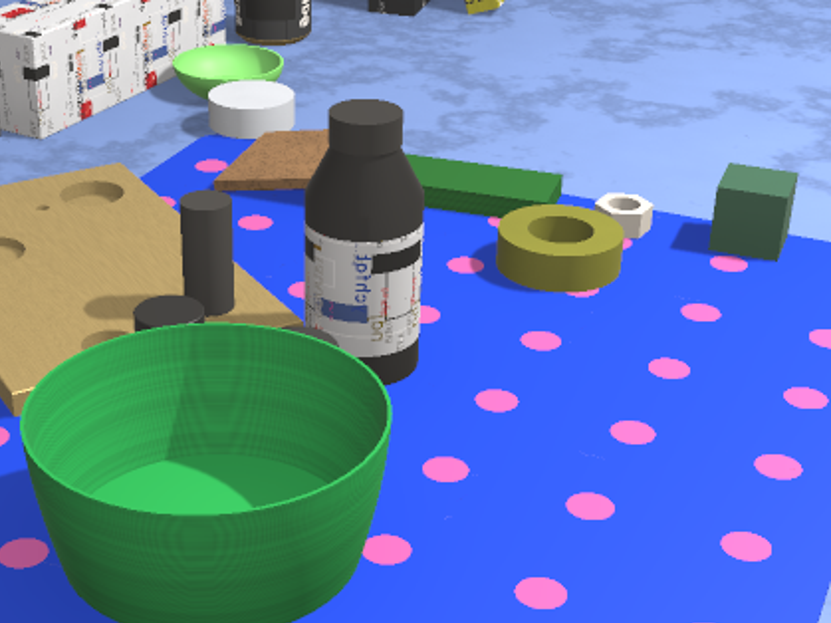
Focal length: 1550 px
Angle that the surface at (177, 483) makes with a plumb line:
90°
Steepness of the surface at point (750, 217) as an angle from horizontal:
90°
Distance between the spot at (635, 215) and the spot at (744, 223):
5.3 cm
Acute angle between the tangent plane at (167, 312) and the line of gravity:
90°
